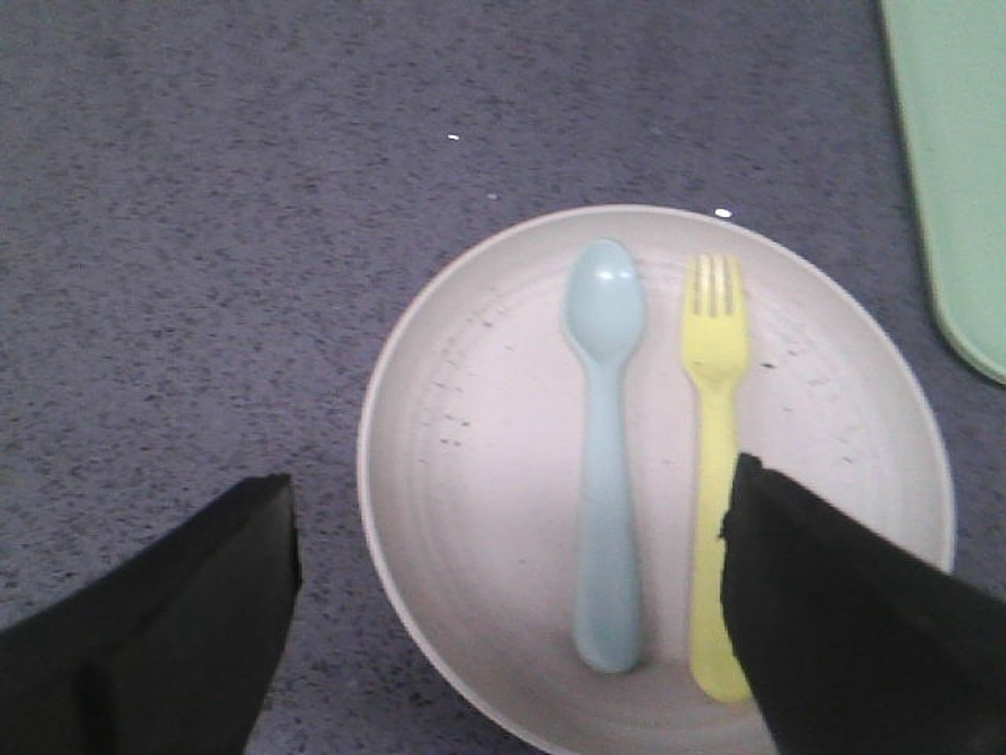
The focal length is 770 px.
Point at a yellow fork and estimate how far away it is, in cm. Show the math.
Position in the image: (715, 456)
Edge pixels: (714, 255), (716, 700)
Size in the image = √((716 - 714)² + (700 - 255)²) = 445 px
Physical size ≈ 16.2 cm
Distance from the camera = focal length · physical size / size in the image = 770 · 16.2 / 445 = 28.0 cm
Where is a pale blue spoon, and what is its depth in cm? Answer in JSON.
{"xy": [605, 456], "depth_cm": 28.6}
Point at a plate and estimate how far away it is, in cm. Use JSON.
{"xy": [472, 472], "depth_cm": 29.0}
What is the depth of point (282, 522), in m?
0.10
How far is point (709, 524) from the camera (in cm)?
26.8
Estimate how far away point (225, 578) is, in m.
0.09
